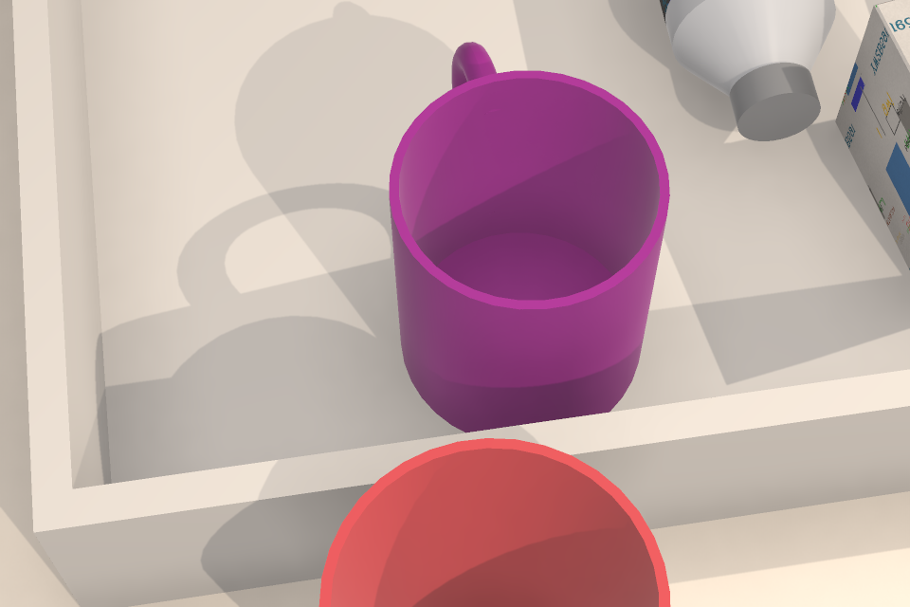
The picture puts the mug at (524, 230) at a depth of 62 cm.
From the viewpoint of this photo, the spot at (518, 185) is 60 cm away.
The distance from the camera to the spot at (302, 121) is 65 cm.
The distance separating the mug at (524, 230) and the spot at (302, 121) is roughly 10 cm.
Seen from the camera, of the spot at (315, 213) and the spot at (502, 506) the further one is the spot at (315, 213).
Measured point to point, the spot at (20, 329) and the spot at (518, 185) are 18 cm apart.
